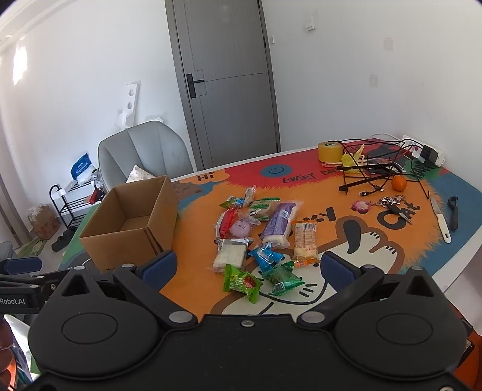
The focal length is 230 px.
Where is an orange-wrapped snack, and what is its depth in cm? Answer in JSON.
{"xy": [305, 230], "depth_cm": 37.9}
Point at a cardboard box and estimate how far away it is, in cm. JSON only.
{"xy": [136, 242], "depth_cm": 32.7}
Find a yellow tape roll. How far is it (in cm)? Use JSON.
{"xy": [330, 151], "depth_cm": 63.4}
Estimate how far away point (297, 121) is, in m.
1.706
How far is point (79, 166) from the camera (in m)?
1.686
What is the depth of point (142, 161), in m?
1.038
